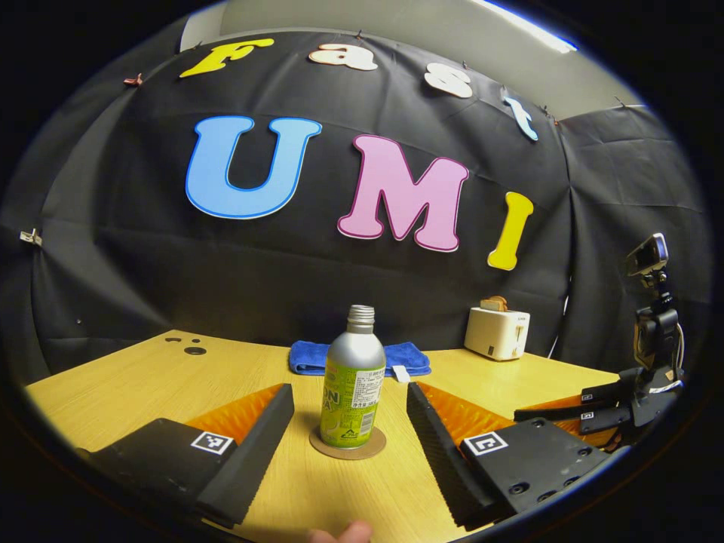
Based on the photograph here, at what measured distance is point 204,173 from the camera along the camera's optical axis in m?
0.470

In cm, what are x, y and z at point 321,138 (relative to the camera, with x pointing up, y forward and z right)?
(39.1, 53.8, -10.2)

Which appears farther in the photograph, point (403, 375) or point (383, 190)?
point (383, 190)

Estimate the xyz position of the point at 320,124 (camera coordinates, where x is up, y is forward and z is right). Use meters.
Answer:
(0.444, 0.529, -0.106)

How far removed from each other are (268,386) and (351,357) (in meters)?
0.257

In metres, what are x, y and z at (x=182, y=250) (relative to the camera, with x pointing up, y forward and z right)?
(0.065, 0.494, -0.455)

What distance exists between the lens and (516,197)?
69.3 centimetres

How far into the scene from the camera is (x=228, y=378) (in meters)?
0.352

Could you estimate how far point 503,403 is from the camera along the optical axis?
0.326 meters

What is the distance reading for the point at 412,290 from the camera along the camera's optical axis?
651 millimetres

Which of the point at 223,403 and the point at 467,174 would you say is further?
the point at 467,174

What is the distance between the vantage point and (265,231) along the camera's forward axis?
1.779ft

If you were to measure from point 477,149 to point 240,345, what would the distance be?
3.157 ft

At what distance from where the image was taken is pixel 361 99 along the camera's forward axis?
0.537 metres

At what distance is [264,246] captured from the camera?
0.548m

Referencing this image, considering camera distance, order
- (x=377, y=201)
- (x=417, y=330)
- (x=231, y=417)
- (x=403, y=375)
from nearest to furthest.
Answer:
(x=231, y=417) < (x=403, y=375) < (x=377, y=201) < (x=417, y=330)

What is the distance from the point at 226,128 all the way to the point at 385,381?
78.7 centimetres

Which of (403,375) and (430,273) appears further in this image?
(430,273)

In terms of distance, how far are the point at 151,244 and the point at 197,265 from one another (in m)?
0.167

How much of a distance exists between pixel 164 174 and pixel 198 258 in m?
0.297

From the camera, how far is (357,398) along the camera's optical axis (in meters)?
0.202

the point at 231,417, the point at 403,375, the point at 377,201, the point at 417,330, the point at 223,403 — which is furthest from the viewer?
the point at 417,330

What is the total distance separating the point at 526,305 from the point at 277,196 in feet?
2.995
